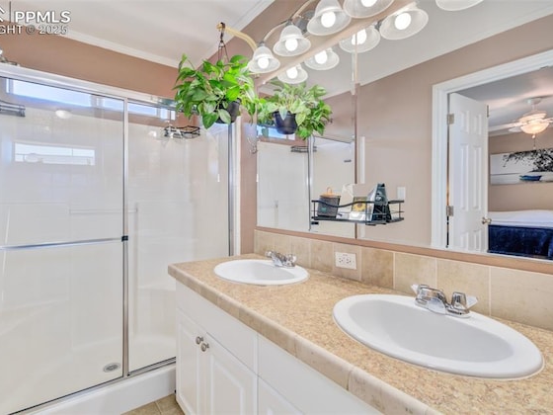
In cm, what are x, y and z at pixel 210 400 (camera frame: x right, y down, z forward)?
(-28, 81, 118)

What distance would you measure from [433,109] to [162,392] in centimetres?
213

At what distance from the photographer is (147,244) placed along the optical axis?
2386 mm

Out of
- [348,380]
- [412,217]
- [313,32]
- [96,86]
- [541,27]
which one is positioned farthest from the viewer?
[96,86]

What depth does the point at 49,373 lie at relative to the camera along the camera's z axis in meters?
1.76

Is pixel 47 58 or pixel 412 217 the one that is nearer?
pixel 412 217

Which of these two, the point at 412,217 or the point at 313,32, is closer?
the point at 412,217

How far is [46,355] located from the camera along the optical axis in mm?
1850

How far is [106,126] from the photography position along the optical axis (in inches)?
85.6

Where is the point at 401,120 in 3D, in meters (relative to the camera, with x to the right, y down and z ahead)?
(0.51, -0.36, 1.20)

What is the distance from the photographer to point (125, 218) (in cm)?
195

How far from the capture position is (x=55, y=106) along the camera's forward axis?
77.1 inches

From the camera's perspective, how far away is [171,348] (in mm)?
2106

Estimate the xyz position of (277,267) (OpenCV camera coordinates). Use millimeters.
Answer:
(5, 313, 1484)

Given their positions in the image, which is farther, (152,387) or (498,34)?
(152,387)

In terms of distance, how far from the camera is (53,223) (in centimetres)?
201

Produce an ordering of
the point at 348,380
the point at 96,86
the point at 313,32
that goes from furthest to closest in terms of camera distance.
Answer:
the point at 96,86
the point at 313,32
the point at 348,380

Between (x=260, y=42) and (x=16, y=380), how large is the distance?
252 centimetres

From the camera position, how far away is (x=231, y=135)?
6.94 ft

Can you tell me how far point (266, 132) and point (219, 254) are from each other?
976 millimetres

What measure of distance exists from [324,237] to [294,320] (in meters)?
0.68

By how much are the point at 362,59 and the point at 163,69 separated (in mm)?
1864

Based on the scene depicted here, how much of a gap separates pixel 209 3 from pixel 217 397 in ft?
7.01
